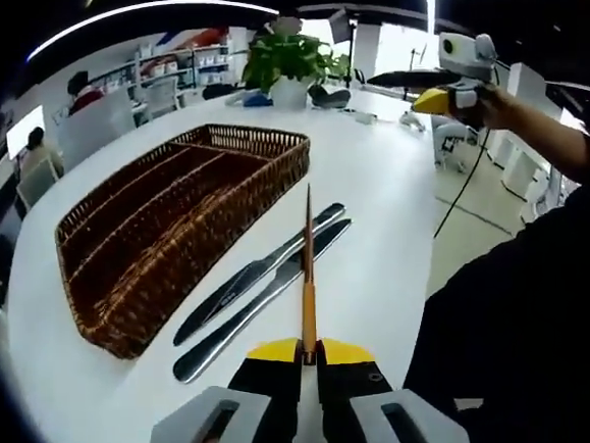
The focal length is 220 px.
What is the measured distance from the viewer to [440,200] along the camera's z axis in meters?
1.48

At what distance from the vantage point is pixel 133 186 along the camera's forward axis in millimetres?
233

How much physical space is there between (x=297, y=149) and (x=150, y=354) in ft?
0.90

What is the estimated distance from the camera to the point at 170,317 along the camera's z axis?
14.7 centimetres

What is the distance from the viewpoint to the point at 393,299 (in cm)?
16.2

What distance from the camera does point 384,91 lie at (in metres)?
2.45

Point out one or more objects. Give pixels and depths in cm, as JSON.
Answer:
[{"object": "wicker basket", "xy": [177, 226], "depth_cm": 22.2}, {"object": "slim brown utensil", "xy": [308, 265], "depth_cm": 17.9}, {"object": "potted plant", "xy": [289, 60], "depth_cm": 55.0}, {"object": "white table", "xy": [381, 194], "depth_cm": 28.1}]

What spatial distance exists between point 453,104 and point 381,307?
0.755 feet

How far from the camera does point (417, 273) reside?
181 millimetres

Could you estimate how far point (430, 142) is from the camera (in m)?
0.51

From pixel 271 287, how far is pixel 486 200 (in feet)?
7.88

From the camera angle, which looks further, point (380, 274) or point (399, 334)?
point (380, 274)

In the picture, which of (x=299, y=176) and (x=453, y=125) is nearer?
(x=299, y=176)

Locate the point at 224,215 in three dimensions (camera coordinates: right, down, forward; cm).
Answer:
(-6.3, -0.5, 18.7)

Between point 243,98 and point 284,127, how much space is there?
18.54 inches

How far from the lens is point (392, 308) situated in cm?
15.6

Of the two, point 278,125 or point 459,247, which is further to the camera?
point 459,247

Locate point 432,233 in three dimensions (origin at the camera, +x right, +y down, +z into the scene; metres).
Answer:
(0.166, 0.012, 0.223)
